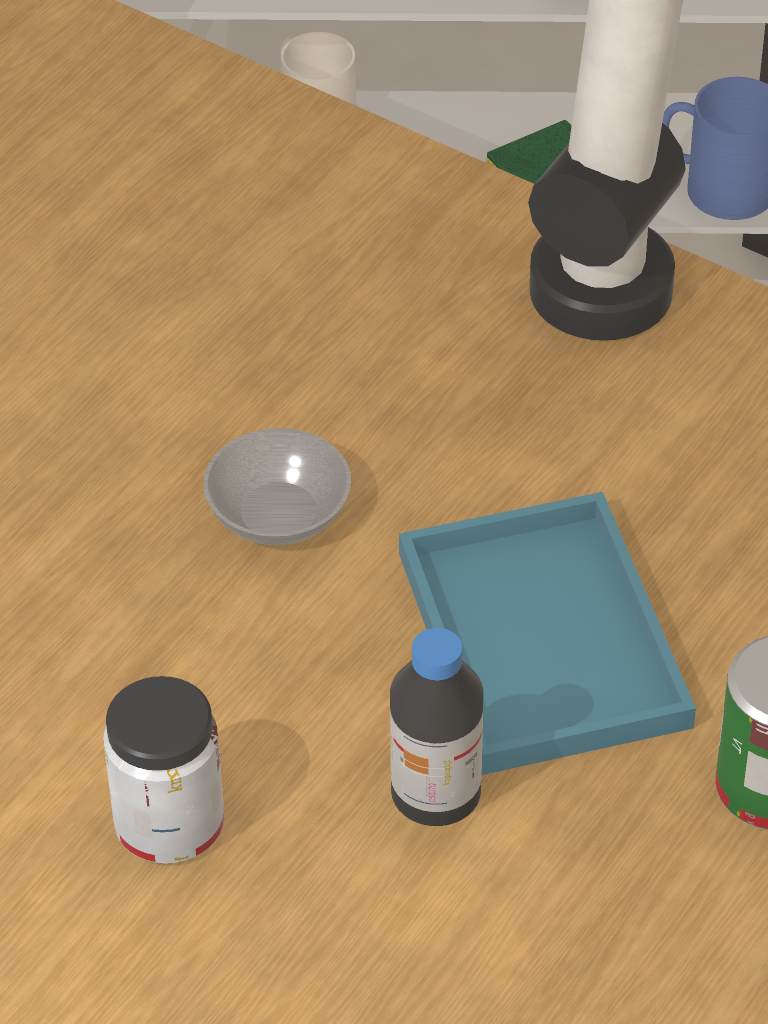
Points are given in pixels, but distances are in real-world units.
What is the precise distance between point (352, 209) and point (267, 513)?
31.6 centimetres

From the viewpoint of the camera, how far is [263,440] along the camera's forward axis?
2095 millimetres

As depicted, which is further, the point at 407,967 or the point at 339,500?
the point at 339,500

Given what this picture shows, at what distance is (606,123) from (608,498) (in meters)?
0.255

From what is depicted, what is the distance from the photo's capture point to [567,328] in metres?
2.191

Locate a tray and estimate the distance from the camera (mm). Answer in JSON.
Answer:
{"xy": [550, 629], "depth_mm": 2010}

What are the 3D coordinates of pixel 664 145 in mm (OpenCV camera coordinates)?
(196, -257, 2137)

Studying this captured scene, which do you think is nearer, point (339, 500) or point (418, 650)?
point (418, 650)

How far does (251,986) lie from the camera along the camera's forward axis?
5.999 ft

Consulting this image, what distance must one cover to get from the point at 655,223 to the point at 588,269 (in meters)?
0.984

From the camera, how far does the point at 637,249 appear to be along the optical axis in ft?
7.114

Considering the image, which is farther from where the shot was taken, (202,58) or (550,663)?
(202,58)

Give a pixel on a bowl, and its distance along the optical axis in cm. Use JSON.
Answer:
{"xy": [277, 485], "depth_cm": 209.8}

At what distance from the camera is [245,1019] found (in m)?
1.813

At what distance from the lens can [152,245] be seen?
226.7cm

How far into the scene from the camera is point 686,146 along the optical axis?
3219 millimetres

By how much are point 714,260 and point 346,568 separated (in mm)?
1551

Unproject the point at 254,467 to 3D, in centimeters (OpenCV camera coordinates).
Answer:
(-8.9, -3.1, 209.8)

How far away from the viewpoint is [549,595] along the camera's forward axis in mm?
2030
